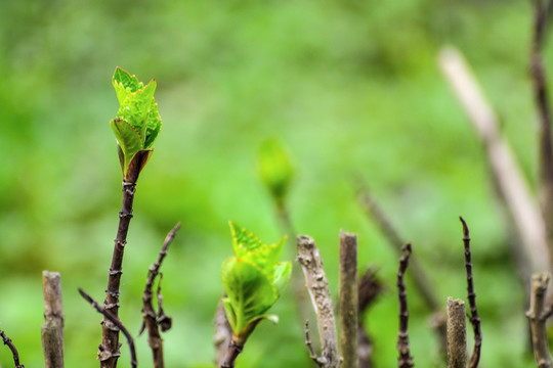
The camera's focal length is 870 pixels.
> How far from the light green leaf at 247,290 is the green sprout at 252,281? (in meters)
about 0.005m
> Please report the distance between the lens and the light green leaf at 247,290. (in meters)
about 0.376m
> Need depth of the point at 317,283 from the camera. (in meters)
about 0.403m
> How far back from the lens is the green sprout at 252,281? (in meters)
about 0.374m
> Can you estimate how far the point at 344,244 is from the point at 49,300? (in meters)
about 0.135m
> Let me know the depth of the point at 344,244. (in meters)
about 0.409m
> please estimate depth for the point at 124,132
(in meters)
about 0.369m
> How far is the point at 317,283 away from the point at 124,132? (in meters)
about 0.112m
